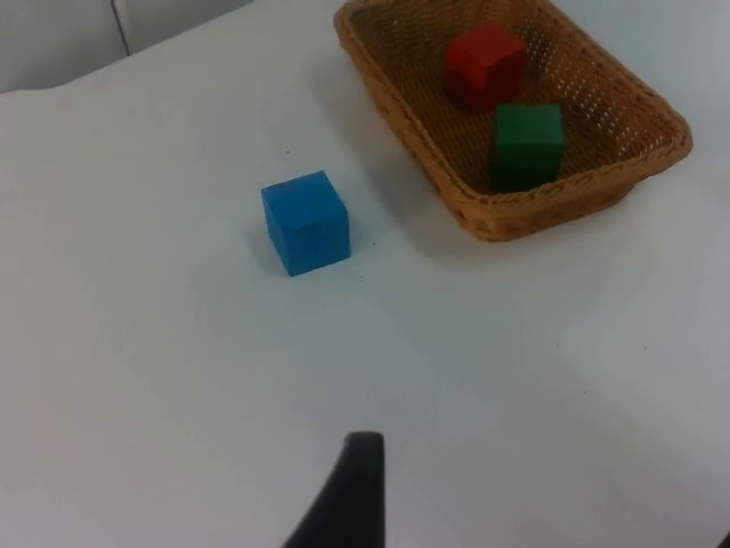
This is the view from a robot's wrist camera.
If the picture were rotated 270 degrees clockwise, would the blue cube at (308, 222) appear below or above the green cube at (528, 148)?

Below.

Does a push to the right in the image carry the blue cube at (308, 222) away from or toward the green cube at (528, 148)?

Toward.

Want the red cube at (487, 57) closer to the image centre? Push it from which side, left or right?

Right.

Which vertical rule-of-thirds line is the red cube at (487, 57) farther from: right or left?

Left.

